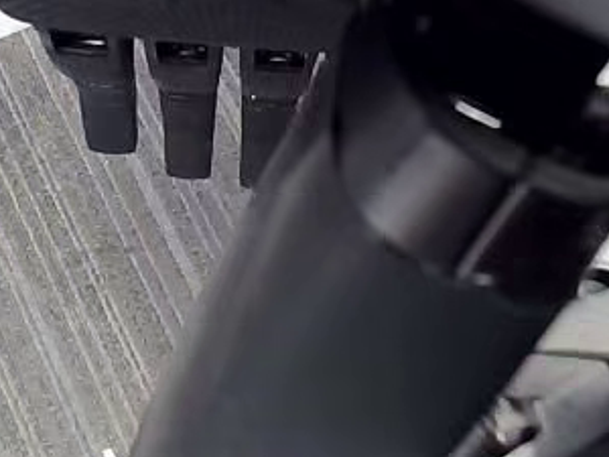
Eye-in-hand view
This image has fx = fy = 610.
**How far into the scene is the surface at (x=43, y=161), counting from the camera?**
655 mm

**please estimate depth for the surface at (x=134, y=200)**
656 mm

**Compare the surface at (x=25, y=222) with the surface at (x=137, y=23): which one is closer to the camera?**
The surface at (x=137, y=23)

